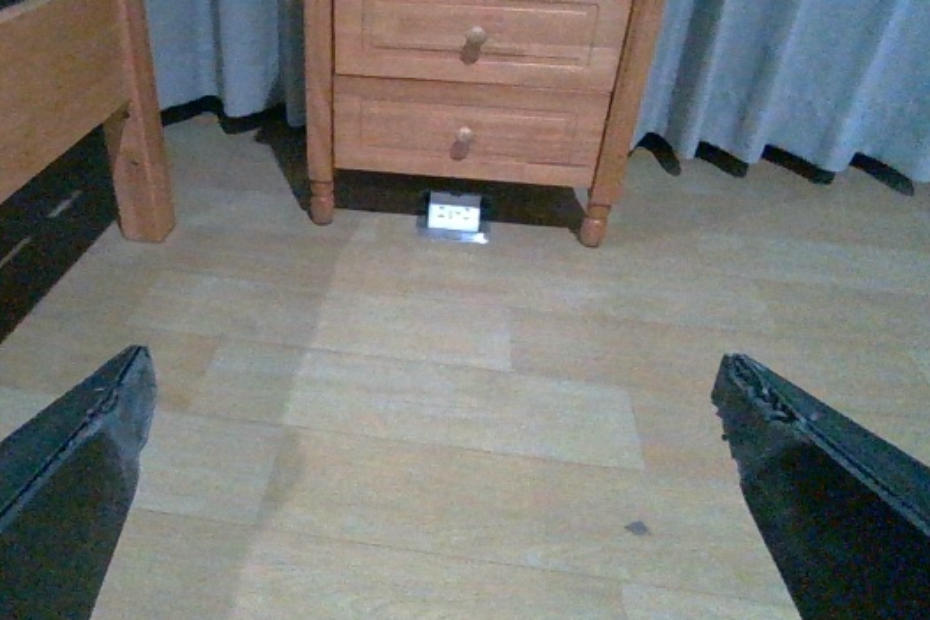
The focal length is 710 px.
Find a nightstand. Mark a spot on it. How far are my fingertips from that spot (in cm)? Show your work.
Where the fingertips would meet: at (430, 377), depth ≈ 10.2 cm
Nightstand: at (484, 15), depth ≈ 87.7 cm
Ahead = object depth − fingertip depth = 87.7 − 10.2 = 77.5 cm
Right of the fingertips ≈ 13.6 cm
Down from the fingertips ≈ -28.8 cm
Distance = √(ahead² + right² + down²) = √(77.5² + 13.6² + (-28.8)²) = 83.8 cm
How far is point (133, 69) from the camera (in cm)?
88.4
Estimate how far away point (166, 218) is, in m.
1.065
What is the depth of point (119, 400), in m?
0.088
